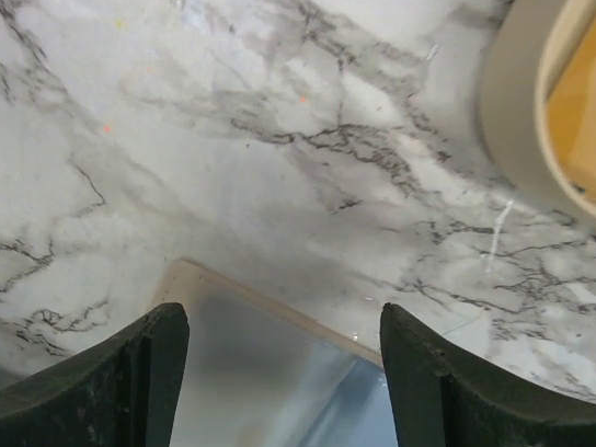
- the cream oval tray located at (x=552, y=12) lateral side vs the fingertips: Right.
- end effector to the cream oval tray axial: 39 millimetres.
